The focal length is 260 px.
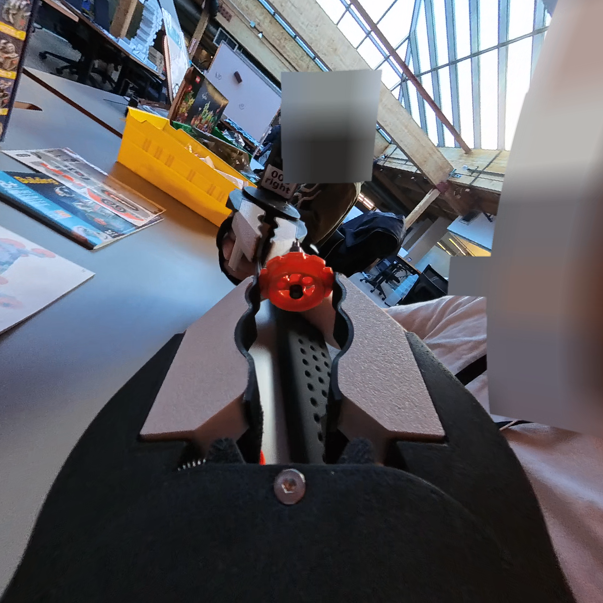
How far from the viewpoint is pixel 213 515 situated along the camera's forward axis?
0.151 ft

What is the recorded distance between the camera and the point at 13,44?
27.6cm

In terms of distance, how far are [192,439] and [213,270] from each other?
0.402 m

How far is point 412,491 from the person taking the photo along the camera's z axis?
4.9 centimetres

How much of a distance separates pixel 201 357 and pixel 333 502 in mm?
55

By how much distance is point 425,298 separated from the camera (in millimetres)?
1903

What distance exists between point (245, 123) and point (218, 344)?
4.149m

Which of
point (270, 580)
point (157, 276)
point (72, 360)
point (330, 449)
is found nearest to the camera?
point (270, 580)

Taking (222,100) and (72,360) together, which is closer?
(72,360)

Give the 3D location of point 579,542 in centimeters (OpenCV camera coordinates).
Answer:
(18.8, 16.3, 18.2)

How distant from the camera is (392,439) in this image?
0.205 feet

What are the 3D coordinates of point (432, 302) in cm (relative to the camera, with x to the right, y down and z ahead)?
(21.5, 0.2, 44.0)

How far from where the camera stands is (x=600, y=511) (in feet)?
0.598

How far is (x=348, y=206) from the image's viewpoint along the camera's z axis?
1.104m

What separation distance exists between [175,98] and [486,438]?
50.45 inches

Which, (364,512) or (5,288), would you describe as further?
(5,288)

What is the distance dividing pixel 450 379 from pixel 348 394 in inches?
1.20

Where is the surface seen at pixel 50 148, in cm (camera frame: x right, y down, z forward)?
(-38.7, -23.6, 40.3)

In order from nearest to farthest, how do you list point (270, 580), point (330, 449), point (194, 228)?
point (270, 580) < point (330, 449) < point (194, 228)

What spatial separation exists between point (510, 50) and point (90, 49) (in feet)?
20.777

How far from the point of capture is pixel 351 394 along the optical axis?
0.072 m

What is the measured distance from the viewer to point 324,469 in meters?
0.053
